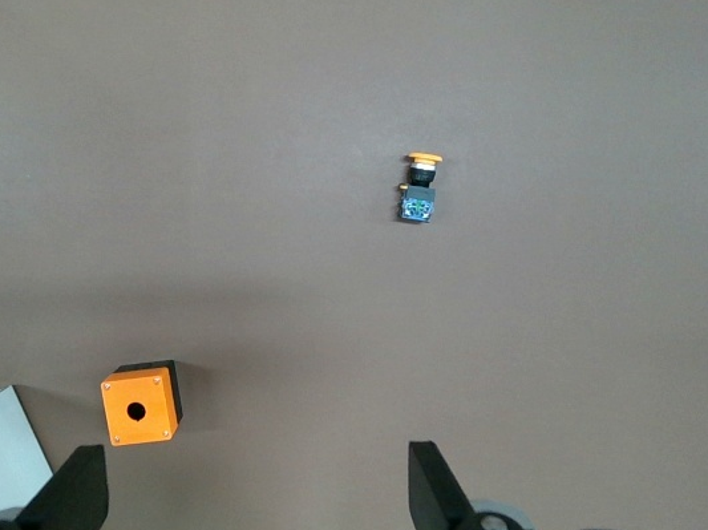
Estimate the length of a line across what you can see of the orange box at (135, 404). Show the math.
Actual span ≈ 8.6 cm
Edge pixels: (103, 409), (178, 398)
Apparent span = √((178 − 103)² + (409 − 398)²) = 76 px
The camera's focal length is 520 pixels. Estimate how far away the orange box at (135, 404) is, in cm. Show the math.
Distance from the camera = focal length × actual span ÷ apparent span = 520 × 8.6 ÷ 76 = 58.8 cm
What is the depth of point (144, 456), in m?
0.664
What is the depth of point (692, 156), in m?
0.608
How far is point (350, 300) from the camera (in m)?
0.635
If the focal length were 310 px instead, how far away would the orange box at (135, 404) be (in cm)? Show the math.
Distance from the camera = focal length × actual span ÷ apparent span = 310 × 8.6 ÷ 76 = 35.1 cm
